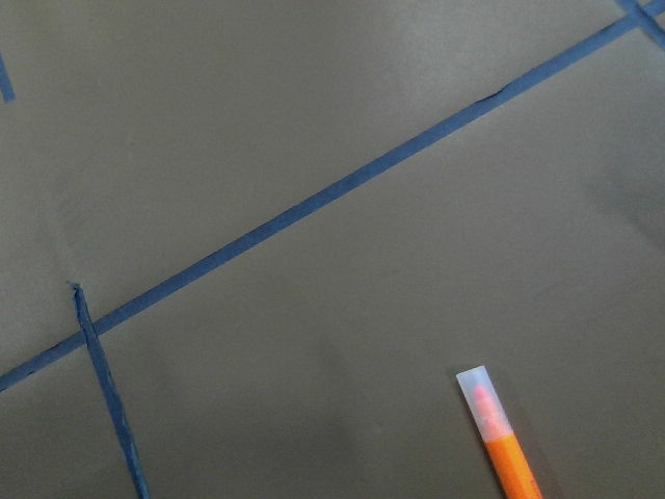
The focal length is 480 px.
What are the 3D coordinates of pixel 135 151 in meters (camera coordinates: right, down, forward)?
(-0.142, -0.072, 0.346)

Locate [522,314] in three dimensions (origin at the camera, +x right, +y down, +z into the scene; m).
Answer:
(0.104, 0.034, 0.267)

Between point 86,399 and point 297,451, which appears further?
point 86,399

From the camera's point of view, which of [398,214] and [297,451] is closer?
[297,451]

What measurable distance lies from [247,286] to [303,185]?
0.074 meters

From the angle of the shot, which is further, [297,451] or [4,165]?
[4,165]

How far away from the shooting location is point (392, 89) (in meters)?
0.316

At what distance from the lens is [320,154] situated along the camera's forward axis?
316mm

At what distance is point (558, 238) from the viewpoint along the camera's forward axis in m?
0.272

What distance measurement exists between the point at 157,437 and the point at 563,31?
13.95 inches

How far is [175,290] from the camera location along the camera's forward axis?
31.4 centimetres

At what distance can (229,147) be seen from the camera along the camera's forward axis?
13.05 inches

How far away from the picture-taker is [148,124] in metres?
0.350

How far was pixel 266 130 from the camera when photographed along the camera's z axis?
0.328 meters

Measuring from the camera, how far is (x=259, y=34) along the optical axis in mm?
349

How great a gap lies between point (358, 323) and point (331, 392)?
42 millimetres

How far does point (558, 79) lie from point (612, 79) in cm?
3.0

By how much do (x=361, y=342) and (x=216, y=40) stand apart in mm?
244

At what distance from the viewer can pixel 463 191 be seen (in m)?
0.290

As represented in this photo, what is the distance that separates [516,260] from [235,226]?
175mm

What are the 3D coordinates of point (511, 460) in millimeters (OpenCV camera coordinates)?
(92, 107, 249)

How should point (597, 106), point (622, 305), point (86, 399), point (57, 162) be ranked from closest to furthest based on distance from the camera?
point (622, 305) → point (597, 106) → point (86, 399) → point (57, 162)

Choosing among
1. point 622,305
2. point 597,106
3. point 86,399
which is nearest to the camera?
point 622,305
